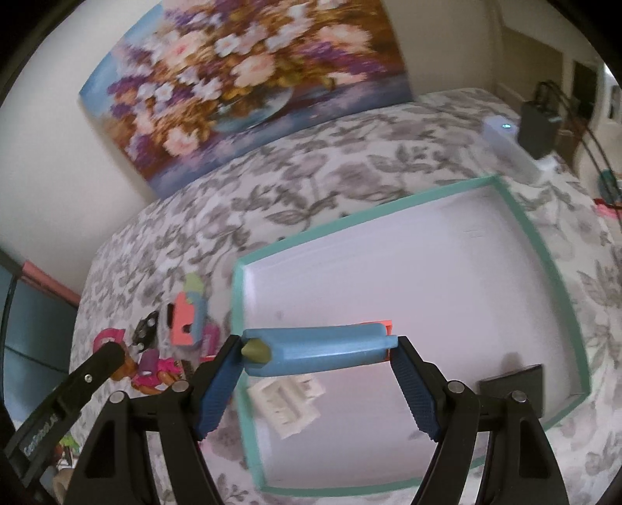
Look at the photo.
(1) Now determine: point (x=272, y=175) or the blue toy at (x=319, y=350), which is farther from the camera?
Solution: Point (x=272, y=175) is the farther one.
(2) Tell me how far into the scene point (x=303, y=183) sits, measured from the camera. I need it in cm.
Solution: Somewhere near 30.2 cm.
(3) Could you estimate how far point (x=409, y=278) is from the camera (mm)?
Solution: Roughly 197 mm from the viewpoint.
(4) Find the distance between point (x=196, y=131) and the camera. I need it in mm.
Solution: The camera is 356 mm from point (x=196, y=131).
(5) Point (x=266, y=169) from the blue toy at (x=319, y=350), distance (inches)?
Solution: About 13.1 in.
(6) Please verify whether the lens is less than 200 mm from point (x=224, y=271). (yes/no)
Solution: No.
